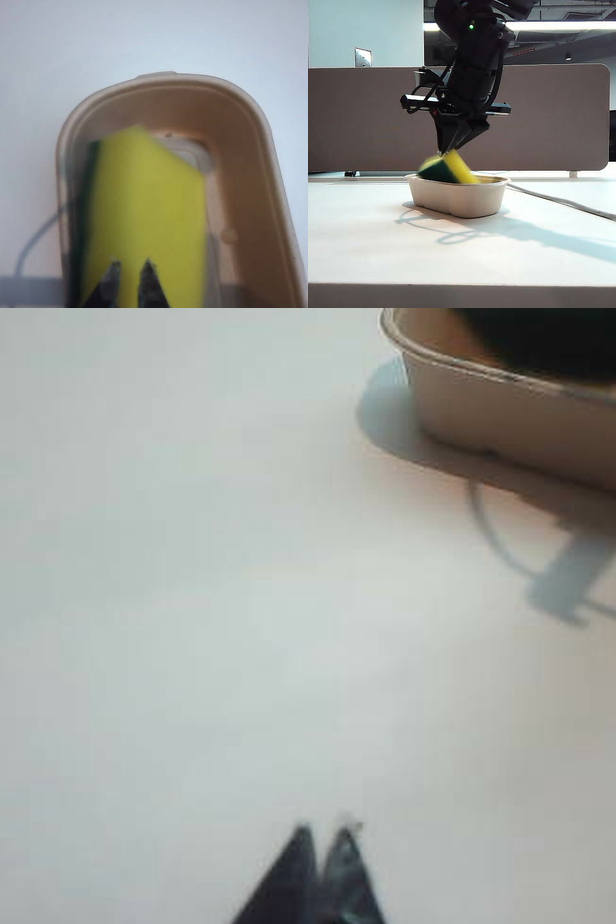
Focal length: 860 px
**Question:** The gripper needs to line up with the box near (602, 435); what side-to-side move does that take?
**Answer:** 7.8cm right

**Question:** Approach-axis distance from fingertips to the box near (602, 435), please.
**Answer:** 22.7cm

